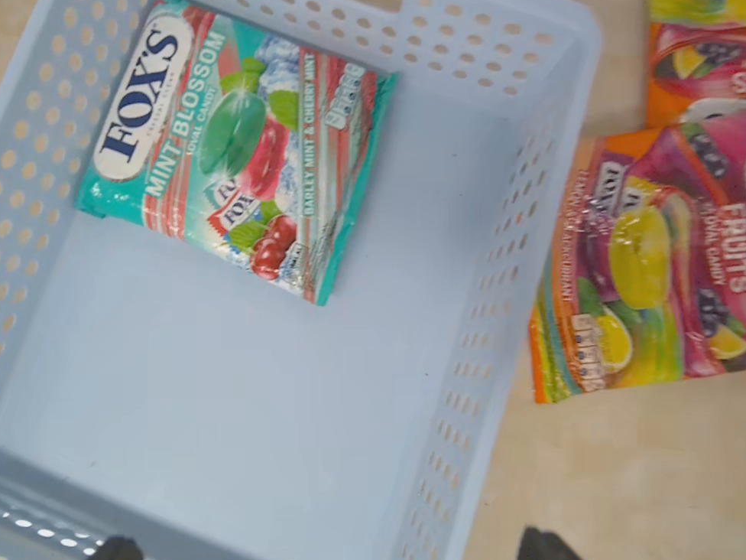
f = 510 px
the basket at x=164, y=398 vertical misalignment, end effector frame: 11.0 cm down
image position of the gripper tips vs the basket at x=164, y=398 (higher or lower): lower
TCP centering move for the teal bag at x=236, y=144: 5.6 cm left and 0.9 cm up
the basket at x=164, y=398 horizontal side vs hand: left
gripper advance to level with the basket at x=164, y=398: 16.1 cm
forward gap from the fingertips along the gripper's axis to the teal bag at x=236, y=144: 21.7 cm
